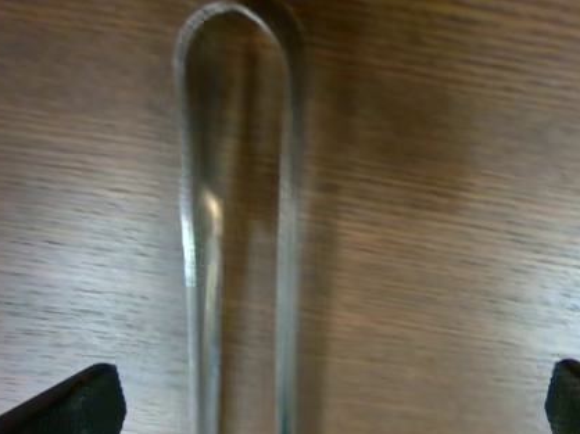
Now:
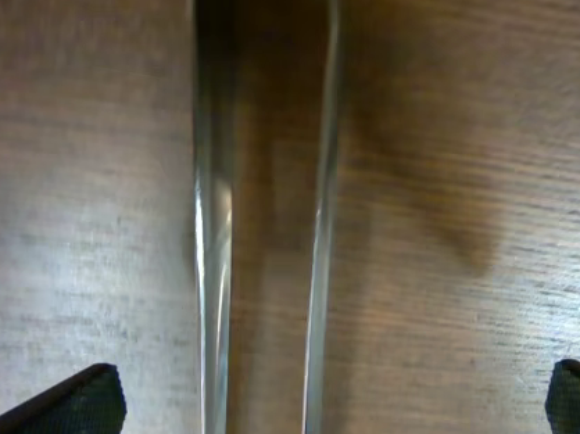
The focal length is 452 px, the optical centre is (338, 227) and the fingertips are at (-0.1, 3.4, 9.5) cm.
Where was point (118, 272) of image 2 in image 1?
[126, 274]
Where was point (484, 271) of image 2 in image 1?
[436, 280]
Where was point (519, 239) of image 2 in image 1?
[465, 254]
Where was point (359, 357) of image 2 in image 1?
[331, 352]
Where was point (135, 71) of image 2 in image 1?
[140, 111]
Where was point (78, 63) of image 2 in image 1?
[94, 104]
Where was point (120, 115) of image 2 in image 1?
[128, 146]
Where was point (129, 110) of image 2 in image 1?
[136, 142]
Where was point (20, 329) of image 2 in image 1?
[42, 319]
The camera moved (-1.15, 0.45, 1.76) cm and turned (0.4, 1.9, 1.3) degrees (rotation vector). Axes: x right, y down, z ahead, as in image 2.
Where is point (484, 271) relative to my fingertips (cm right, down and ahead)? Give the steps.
In image 1: (436, 280)
Lens distortion: small
Without the rotation = (436, 280) rotated by (-0.4, -1.9, -1.3) degrees = (422, 281)
Shift in x = 422 − 484 = -62 px
Pixels from centre = 422 − 338 = 84 px
Depth = (focal length × move right − pixels from centre × move ahead) / shift = (452 × (-1.15) − 84 × 1.76) / (-62) = (-519.8 − 147.84) / (-62) = -667.64 / (-62) = 10.8 cm
Right of the camera = (x − centre x) × depth / focal length = (484 − 338) × 10.8 / 452 = 3.5 cm
Down from the camera = (y − centre y) × depth / focal length = (271 − 227) × 10.8 / 452 = 1.1 cm
Offset = (right, down, depth) − fingertips = (3.5, 1.1, 10.8) − (-0.1, 3.4, 9.5) = (3.6, -2.3, 1.3) cm
Would closing now pinch that exact spot? no
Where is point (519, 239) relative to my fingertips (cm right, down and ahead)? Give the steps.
In image 1: (465, 254)
Lens distortion: small
Without the rotation = (465, 254) rotated by (-0.4, -1.9, -1.3) degrees = (450, 254)
Shift in x = 450 − 519 = -69 px
Pixels from centre = 450 − 338 = 112 px
Depth = (focal length × move right − pixels from centre × move ahead) / shift = (452 × (-1.15) − 112 × 1.76) / (-69) = (-519.8 − 197.12) / (-69) = -716.92 / (-69) = 10.4 cm
Right of the camera = (x − centre x) × depth / focal length = (519 − 338) × 10.4 / 452 = 4.2 cm
Down from the camera = (y − centre y) × depth / focal length = (239 − 227) × 10.4 / 452 = 0.3 cm
Offset = (right, down, depth) − fingertips = (4.2, 0.3, 10.4) − (-0.1, 3.4, 9.5) = (4.3, -3.1, 0.9) cm
Would closing now pinch that exact spot? no
